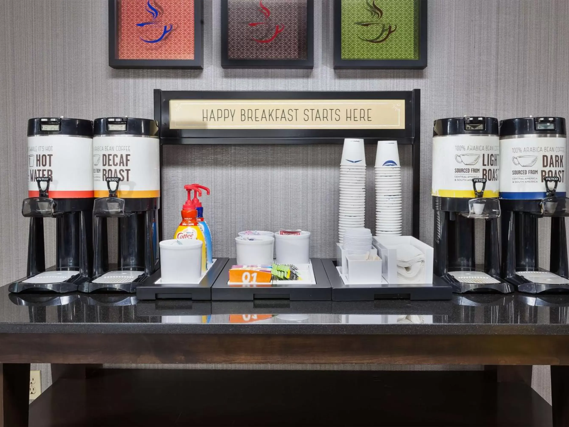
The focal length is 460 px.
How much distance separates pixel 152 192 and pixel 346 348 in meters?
0.69

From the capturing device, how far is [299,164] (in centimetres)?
156

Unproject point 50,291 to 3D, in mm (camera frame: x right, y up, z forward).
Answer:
(-608, -202, 1187)

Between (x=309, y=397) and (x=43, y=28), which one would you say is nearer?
(x=309, y=397)

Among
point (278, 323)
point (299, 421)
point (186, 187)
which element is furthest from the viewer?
point (186, 187)

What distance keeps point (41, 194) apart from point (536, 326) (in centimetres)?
125

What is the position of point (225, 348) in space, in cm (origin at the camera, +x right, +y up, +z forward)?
(-13, -29, 98)

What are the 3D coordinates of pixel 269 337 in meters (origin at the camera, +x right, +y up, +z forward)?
(-0.03, -0.26, 0.97)

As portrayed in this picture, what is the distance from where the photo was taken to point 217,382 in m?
1.40

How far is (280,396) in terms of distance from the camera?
1305mm

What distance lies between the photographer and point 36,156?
125cm

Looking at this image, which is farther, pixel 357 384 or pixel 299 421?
pixel 357 384

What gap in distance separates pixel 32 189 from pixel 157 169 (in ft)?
1.11

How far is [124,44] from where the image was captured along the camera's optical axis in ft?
4.98

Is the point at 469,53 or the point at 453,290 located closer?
the point at 453,290

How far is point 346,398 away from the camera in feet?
4.27

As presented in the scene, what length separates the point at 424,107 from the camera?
5.06 feet

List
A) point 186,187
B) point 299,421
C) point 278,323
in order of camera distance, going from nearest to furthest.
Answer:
point 278,323 → point 299,421 → point 186,187

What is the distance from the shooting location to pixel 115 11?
1502 mm

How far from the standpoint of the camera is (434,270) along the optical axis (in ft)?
4.37

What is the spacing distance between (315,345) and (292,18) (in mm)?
1071

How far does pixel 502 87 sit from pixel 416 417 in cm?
109

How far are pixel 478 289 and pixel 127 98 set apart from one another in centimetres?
125
